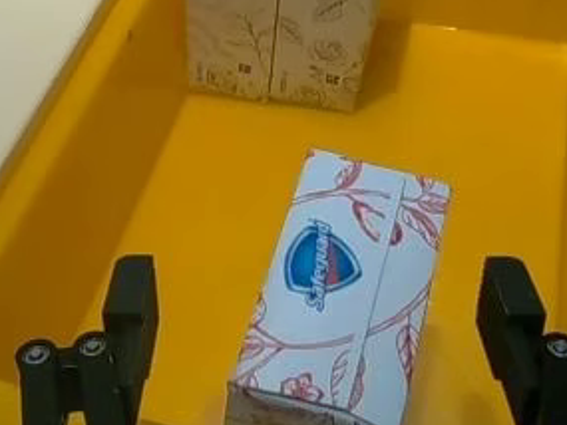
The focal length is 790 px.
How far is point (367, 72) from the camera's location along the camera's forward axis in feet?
1.100

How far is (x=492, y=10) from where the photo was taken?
334 millimetres

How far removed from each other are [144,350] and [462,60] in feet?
0.756

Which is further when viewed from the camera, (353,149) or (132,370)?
(353,149)

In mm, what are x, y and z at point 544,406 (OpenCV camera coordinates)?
(47, 34, 145)

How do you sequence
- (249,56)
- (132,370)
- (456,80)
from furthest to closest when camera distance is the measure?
(456,80)
(249,56)
(132,370)

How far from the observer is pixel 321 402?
15.5cm

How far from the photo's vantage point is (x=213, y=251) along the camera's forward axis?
29.5 cm

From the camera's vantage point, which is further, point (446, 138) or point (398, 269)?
point (446, 138)

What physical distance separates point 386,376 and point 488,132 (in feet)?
0.596

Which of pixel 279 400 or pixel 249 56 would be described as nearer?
pixel 279 400

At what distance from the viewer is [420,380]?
10.50 inches

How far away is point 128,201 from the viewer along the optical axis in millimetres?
294

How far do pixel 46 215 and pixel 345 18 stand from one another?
12.5cm

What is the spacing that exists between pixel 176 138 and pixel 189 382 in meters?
0.103

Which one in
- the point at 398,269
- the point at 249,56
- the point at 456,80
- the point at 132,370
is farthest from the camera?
the point at 456,80

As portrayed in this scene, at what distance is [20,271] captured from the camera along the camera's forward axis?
230 millimetres

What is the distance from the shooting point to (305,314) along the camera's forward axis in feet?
0.535

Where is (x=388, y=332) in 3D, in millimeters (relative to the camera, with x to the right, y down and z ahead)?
(21, 24, 164)

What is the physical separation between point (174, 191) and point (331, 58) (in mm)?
81

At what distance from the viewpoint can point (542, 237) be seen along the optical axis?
0.945 ft

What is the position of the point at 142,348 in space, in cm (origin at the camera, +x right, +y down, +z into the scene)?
(-2.7, 2.6, 15.4)

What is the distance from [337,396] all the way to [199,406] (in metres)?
0.119
